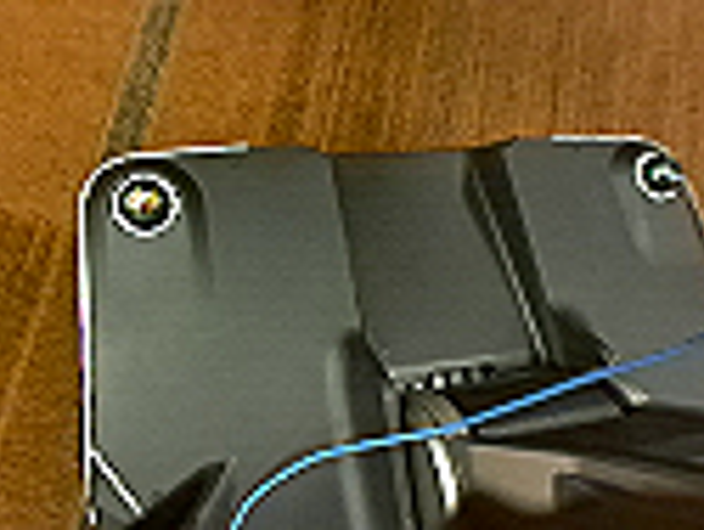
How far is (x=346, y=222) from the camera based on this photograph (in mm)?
503

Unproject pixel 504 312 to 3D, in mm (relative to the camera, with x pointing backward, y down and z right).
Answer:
(-518, 47, 149)

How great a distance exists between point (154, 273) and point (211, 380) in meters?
0.10

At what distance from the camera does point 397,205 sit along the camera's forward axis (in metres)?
0.51

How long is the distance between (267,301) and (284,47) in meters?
0.52

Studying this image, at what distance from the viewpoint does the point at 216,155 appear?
455 mm

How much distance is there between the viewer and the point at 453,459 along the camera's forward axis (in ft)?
1.12

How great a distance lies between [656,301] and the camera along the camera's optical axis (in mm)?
548

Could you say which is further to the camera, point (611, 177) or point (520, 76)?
point (520, 76)

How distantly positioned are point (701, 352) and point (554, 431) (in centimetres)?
28.7

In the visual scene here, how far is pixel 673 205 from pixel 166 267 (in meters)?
0.54

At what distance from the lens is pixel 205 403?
39.7cm

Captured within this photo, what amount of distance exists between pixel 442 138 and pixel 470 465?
622mm

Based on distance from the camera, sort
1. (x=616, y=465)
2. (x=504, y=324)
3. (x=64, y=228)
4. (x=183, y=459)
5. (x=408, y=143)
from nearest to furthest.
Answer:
(x=616, y=465)
(x=183, y=459)
(x=504, y=324)
(x=64, y=228)
(x=408, y=143)

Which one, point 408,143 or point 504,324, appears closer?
point 504,324

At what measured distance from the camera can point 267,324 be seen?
423mm

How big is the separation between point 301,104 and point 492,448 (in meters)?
0.62

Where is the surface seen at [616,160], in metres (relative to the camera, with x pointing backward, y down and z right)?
(-0.582, -0.114, 0.287)

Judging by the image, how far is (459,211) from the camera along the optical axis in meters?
0.53

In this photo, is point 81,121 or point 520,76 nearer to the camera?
point 81,121

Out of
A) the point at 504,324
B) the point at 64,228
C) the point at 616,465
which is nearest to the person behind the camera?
the point at 616,465

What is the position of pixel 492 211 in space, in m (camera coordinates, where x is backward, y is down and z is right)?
(-0.542, -0.055, 0.144)

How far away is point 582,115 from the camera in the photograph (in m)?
0.96
